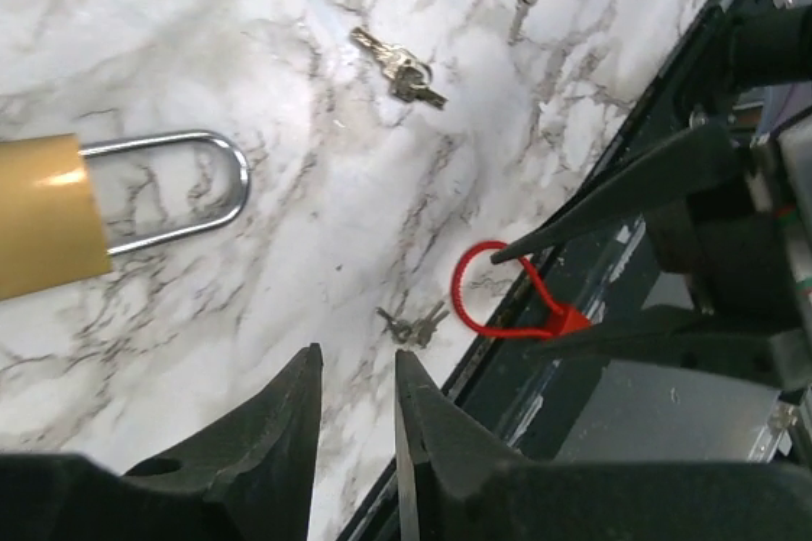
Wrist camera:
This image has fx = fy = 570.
### right shift needed to reach the brass padlock @ (23, 193)? Write 1 for yes and 0 for no.
0

### What depth does the camera see the brass padlock @ (23, 193) at, in m?
Approx. 0.208 m.

